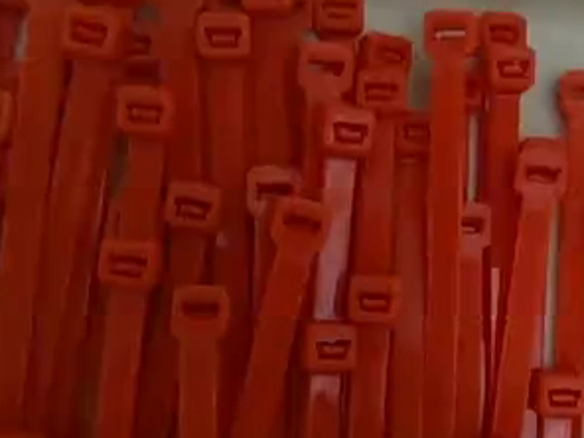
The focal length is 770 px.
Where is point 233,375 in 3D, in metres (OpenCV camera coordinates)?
(-0.010, 0.027, 0.133)

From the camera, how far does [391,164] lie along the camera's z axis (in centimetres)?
13.9

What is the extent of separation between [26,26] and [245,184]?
0.148ft

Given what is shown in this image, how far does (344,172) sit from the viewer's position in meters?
0.14

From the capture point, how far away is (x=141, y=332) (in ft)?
0.43

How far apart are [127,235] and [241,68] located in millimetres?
35

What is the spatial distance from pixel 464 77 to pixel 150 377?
0.08 m

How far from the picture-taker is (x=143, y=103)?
135 mm

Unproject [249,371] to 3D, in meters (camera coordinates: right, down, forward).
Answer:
(-0.007, 0.026, 0.131)

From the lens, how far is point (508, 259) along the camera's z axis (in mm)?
138

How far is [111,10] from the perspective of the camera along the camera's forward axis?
0.449 ft

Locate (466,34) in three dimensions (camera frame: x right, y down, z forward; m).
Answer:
(0.032, -0.034, 0.140)

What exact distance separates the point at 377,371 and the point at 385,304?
0.038ft

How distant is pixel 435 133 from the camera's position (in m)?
0.14

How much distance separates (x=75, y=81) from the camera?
138 millimetres

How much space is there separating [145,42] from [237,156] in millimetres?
26

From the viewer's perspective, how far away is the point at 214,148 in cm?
13.9

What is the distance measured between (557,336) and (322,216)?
0.162 feet
